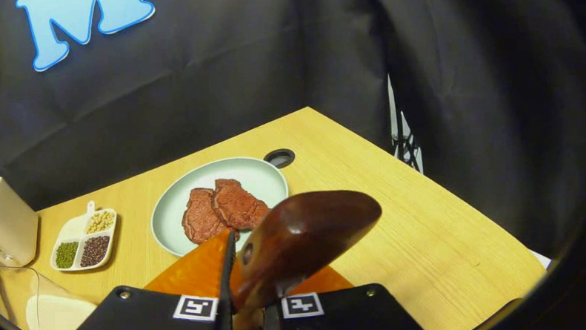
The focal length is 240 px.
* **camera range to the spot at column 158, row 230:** 11 in.
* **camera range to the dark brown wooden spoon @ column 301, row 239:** 2 in.
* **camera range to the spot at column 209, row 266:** 4 in.
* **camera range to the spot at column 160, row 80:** 18 in.
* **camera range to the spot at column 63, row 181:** 17 in.
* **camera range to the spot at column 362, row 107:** 25 in.
